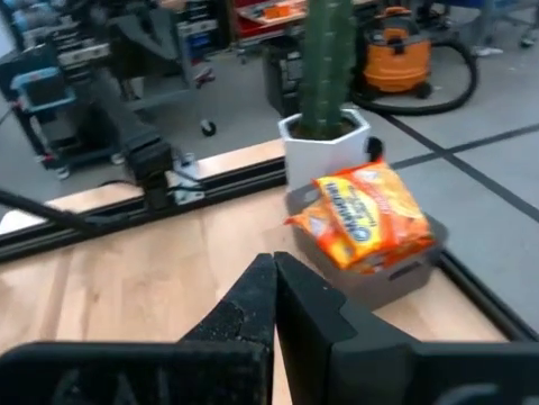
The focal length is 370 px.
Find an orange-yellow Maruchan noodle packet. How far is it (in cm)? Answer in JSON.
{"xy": [376, 215], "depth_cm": 44.8}
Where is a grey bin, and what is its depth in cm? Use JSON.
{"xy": [374, 290], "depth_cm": 44.3}
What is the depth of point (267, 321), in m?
0.065
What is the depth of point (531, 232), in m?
1.580
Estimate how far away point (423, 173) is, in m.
2.050
